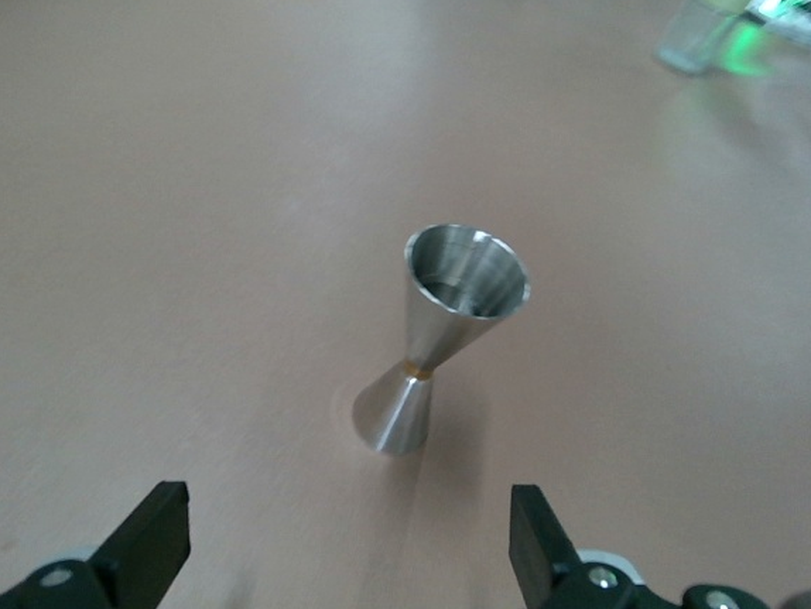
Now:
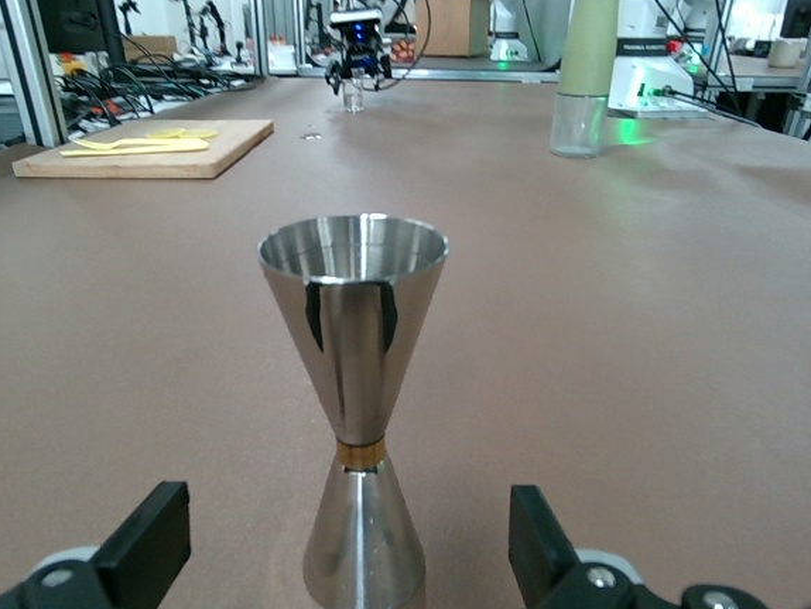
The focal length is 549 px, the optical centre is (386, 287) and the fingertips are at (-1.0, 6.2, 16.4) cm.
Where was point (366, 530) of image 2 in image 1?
[403, 410]
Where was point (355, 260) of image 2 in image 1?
[467, 261]
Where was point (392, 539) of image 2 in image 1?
[414, 415]
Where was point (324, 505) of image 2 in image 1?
[381, 382]
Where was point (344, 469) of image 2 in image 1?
[403, 374]
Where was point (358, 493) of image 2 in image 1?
[406, 390]
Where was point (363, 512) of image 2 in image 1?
[405, 401]
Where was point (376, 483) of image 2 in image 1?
[420, 389]
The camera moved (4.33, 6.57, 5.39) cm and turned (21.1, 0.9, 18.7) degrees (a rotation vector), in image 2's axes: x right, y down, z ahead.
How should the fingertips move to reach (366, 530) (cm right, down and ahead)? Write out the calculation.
Same point in image 1: (403, 410)
Lens distortion: small
Corrected for the turn = (403, 410) rotated by (-21.1, -0.9, -18.7) degrees = (478, 635)
Disparity in x = 478 - 366 = 112 px
Pixels from centre = 478 - 386 = 92 px
Depth = (focal length × move right - pixels from centre × move ahead) / disparity = (549 × 4.33 - 92 × 5.39) / 112 = (2377.17 - 495.88) / 112 = 1881.29 / 112 = 16.8 cm
Right of the camera = (x - centre x) × depth / focal length = (366 - 386) × 16.8 / 549 = -0.6 cm
Down from the camera = (y - centre y) × depth / focal length = (530 - 287) × 16.8 / 549 = 7.4 cm
Offset = (right, down, depth) - fingertips = (-0.6, 7.4, 16.8) - (-1.0, 6.2, 16.4) = (0.4, 1.2, 0.4) cm
Between the fingers? maybe
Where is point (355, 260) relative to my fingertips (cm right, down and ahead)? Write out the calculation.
Same point in image 1: (467, 261)
Lens distortion: small
Corrected for the turn = (467, 261) rotated by (-21.1, -0.9, -18.7) degrees = (482, 440)
Disparity in y = 440 - 260 = 180 px
Pixels from centre = 440 - 287 = 153 px
Depth = (focal length × move down - pixels from centre × move ahead) / disparity = (549 × 6.57 - 153 × 5.39) / 180 = (3606.93 - 824.67) / 180 = 2782.26 / 180 = 15.5 cm
Right of the camera = (x - centre x) × depth / focal length = (355 - 386) × 15.5 / 549 = -0.9 cm
Down from the camera = (y - centre y) × depth / focal length = (260 - 287) × 15.5 / 549 = -0.8 cm
Offset = (right, down, depth) - fingertips = (-0.9, -0.8, 15.5) - (-1.0, 6.2, 16.4) = (0.1, -7.0, -0.9) cm
Between the fingers? no
